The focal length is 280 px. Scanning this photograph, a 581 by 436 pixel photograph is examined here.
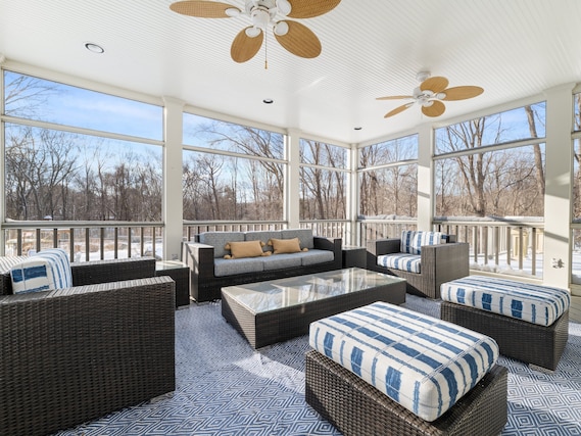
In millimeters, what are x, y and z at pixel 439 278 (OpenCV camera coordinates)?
(1807, 731, 3408)

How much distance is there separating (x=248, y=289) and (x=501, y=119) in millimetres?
4774

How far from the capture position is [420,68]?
134 inches

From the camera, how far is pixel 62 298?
4.27ft

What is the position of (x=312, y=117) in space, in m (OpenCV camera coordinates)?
(0.41, -1.82, 5.16)

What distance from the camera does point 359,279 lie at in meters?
3.02

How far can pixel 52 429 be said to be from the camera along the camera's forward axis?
1.30 m

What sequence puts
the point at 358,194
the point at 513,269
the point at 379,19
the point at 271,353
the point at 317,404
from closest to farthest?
the point at 317,404 < the point at 271,353 < the point at 379,19 < the point at 513,269 < the point at 358,194

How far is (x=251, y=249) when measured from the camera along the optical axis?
3980 mm

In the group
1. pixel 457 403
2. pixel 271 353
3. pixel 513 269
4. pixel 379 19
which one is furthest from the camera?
pixel 513 269

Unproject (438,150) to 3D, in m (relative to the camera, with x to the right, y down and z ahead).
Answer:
(2.78, -1.26, 5.27)

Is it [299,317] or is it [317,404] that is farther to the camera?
[299,317]

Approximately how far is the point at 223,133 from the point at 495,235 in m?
4.96

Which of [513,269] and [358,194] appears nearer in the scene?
[513,269]

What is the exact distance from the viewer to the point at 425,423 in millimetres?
1005

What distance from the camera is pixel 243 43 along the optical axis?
2.46 metres

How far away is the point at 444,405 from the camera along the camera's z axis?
1.01 m

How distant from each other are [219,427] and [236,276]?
2.12 meters

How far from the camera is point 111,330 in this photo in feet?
4.63

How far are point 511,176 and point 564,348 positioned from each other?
10.6 feet

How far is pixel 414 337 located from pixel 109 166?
439 cm

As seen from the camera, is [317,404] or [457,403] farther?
[317,404]

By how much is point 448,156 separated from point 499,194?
1.05m
